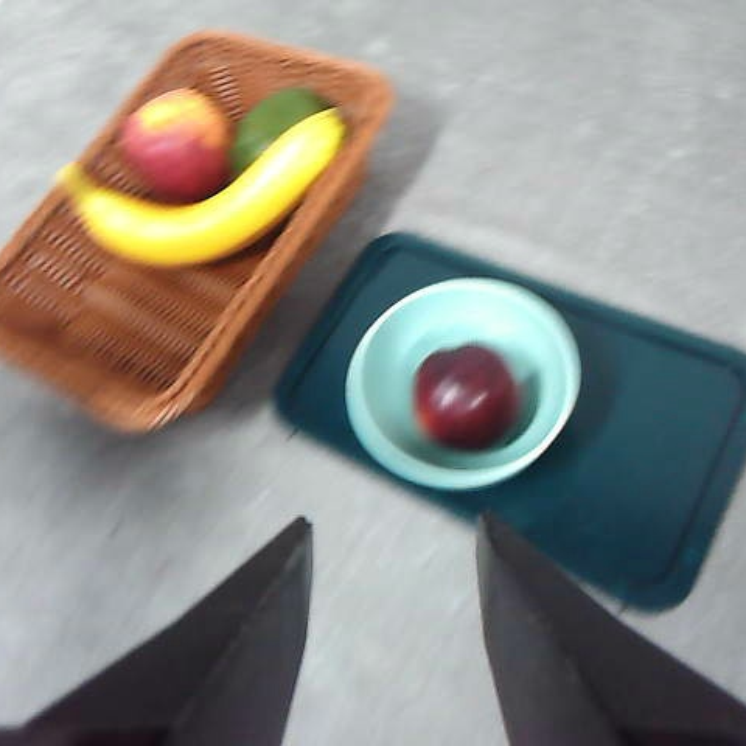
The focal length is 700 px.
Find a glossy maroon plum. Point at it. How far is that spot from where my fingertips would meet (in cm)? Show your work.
Where the fingertips would meet: pixel (397, 539), depth ≈ 12.3 cm
Glossy maroon plum: pixel (468, 397), depth ≈ 36.3 cm
Ahead = object depth - fingertip depth = 36.3 - 12.3 = 24.0 cm
Right of the fingertips ≈ 3.9 cm
Down from the fingertips ≈ -1.6 cm
Total distance = sqrt(ahead^2 + right^2 + down^2) = sqrt(24.0^2 + 3.9^2 + (-1.6)^2) = 24.4 cm
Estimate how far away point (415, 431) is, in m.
0.409
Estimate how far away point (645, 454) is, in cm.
39.0
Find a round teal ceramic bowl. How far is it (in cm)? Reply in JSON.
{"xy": [535, 333], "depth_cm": 38.8}
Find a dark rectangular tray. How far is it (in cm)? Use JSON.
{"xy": [659, 484], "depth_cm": 38.1}
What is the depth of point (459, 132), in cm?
51.9
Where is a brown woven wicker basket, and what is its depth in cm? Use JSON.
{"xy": [101, 333], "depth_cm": 49.1}
